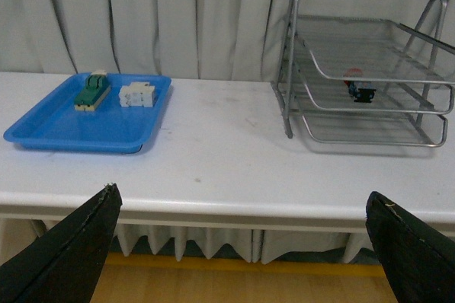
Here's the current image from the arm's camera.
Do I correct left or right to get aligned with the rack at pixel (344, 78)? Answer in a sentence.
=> To reach the rack, the hand has to go right.
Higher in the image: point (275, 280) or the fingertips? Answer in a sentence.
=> In the image, the fingertips appear higher than point (275, 280).
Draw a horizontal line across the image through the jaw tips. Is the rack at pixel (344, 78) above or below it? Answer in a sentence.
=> In the image, the rack at pixel (344, 78) is above the jaw tips.
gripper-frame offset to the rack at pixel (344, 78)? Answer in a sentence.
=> It's 0.198 meters to the right, 0.104 meters down and 0.365 meters forward in the gripper's frame.
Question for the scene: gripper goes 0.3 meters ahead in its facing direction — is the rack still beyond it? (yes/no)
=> yes
